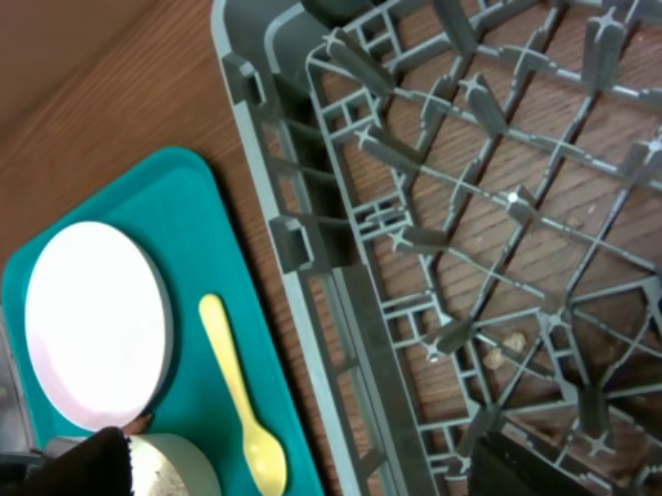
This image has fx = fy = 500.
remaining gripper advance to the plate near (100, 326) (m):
0.323
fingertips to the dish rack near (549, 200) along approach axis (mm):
202
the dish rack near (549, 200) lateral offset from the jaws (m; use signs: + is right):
0.141
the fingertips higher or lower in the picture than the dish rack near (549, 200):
lower
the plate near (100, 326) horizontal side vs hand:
left
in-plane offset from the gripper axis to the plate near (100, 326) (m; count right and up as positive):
-0.184, -0.162
